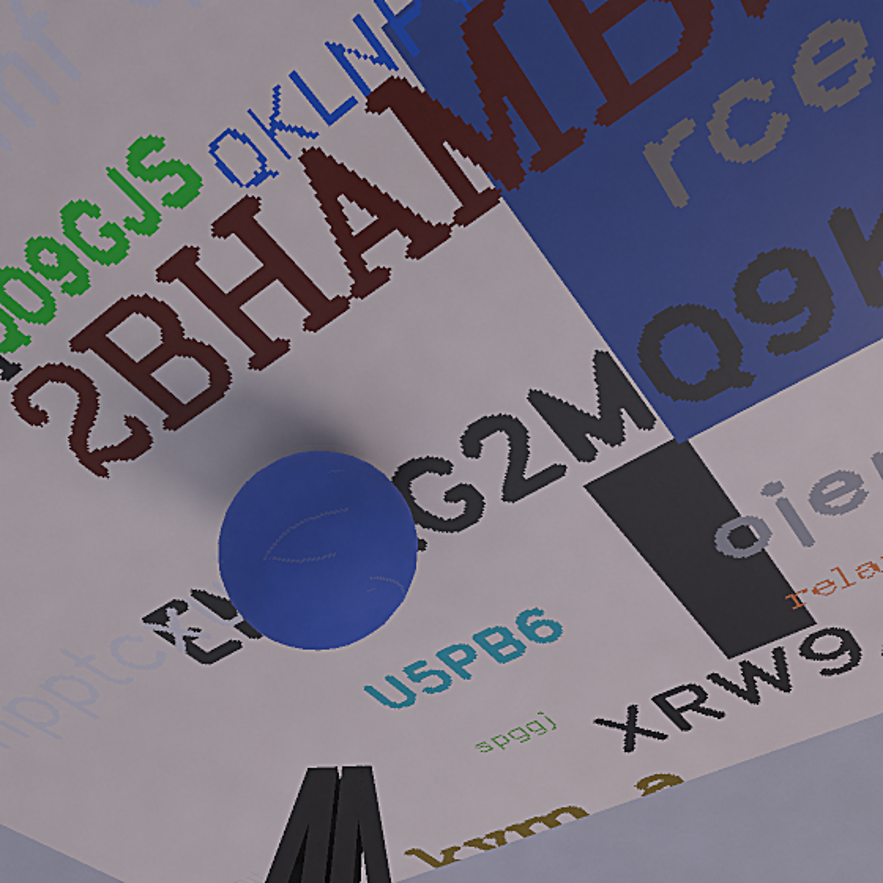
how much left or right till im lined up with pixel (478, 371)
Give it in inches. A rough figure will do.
right by 1 inch

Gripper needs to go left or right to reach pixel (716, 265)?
right

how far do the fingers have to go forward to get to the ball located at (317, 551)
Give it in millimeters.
roughly 38 millimeters

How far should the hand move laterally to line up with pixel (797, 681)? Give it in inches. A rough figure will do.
right by 4 inches

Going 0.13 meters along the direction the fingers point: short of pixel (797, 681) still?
no

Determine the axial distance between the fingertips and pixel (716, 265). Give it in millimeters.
roughly 71 millimeters

